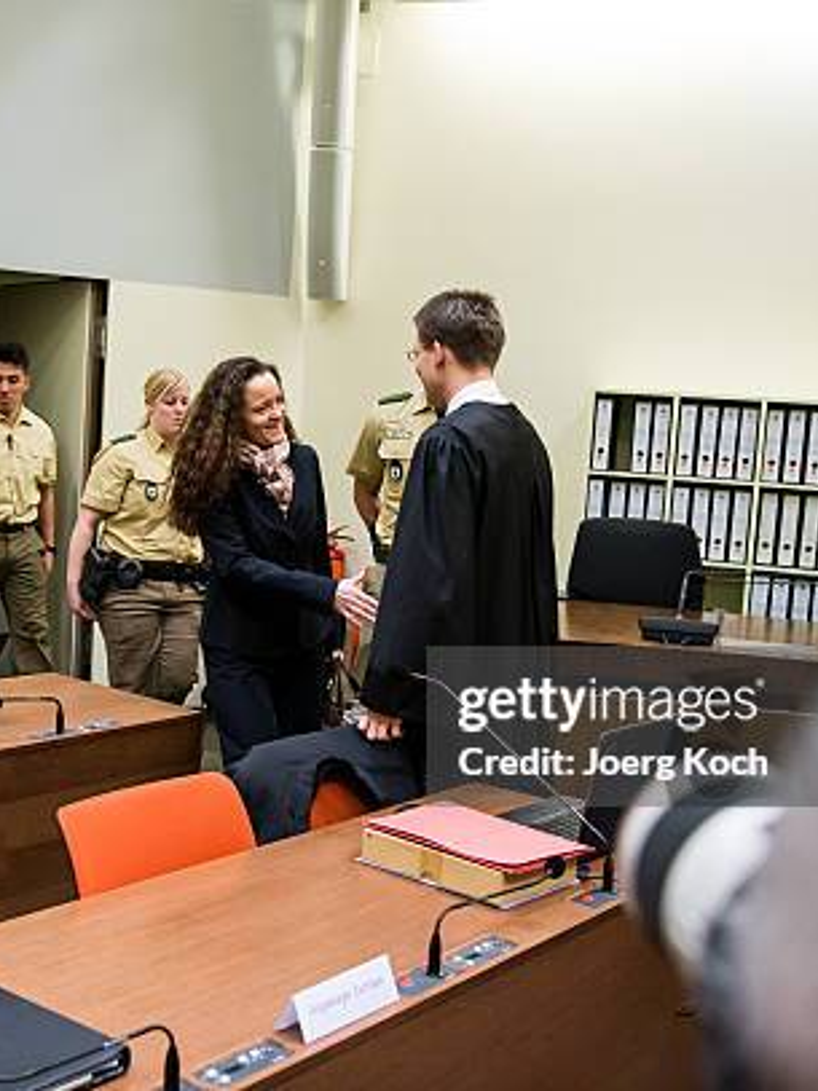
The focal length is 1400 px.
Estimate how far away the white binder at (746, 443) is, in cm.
661.7
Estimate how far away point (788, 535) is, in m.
6.574
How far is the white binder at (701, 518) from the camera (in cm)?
669.9
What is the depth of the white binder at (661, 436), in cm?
681.6
